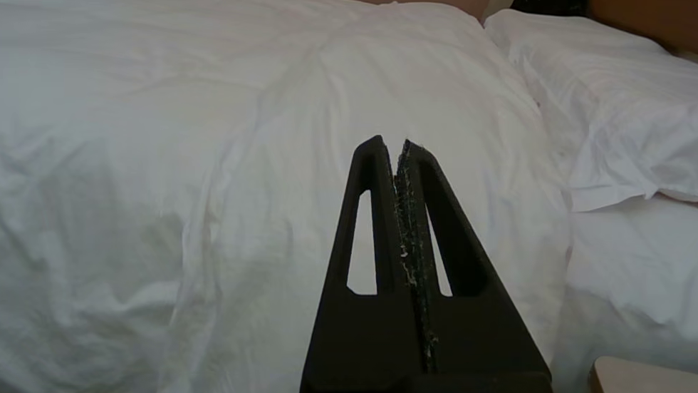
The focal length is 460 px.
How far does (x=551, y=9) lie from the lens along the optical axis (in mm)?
1918

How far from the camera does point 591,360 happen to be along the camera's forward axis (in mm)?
450

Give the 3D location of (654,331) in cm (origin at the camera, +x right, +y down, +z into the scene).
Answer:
(29.5, 13.0, 43.7)

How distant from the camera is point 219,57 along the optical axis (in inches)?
32.47

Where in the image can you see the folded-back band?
(404,95)

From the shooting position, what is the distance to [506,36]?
1.375 m

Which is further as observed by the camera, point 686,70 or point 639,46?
point 639,46

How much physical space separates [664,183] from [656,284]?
0.134m

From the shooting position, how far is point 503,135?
519 millimetres

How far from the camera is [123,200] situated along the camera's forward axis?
502mm

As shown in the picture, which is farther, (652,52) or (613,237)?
(652,52)

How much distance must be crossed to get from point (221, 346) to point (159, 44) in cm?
60.9

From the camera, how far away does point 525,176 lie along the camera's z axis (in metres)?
0.448

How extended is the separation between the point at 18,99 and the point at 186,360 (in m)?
0.387

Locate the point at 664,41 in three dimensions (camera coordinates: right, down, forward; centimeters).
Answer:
(88.6, -43.3, 123.2)

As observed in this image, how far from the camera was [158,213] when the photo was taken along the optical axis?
1.613 ft

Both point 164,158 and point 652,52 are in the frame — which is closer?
point 164,158

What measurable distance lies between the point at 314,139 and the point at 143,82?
0.319 m
